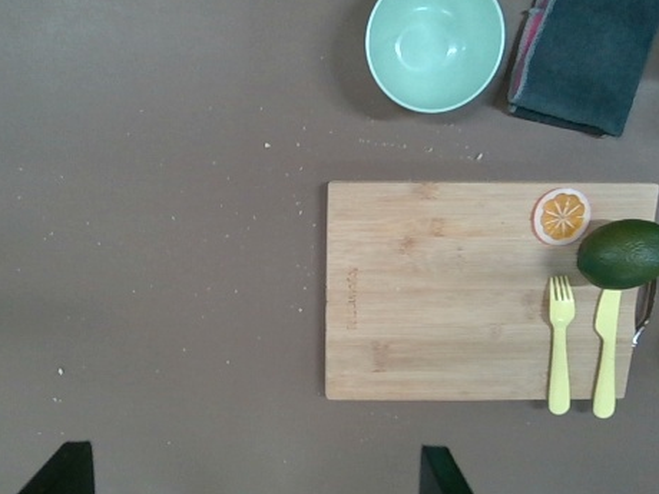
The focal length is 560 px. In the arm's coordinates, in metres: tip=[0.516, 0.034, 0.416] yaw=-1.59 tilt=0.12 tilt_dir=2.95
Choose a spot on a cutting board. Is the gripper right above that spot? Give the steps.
Cutting board: pixel (440, 268)
Going straight down, the gripper lands at: (291, 221)
Gap right in the image: about 0.151 m
Gap up in the image: about -0.047 m
Image right, in the arm's axes = (cos(yaw), sin(yaw)) = (cos(-1.59), sin(-1.59)) = (-0.019, -1.000)
Image up, in the arm's axes = (-sin(yaw), cos(yaw)) = (1.000, -0.019)
Move = gap right * image right + gap up * image up = 0.151 * (-0.019, -1.000) + (-0.047) * (1.000, -0.019) = (-0.050, -0.150) m
Target = tip + move = (0.516, 0.034) + (-0.050, -0.150) = (0.466, -0.116) m
Distance to move = sqrt((-0.050)^2 + (-0.150)^2) = 0.158 m
Lined up (within 0.02 m)? 0.158 >= 0.02, so no
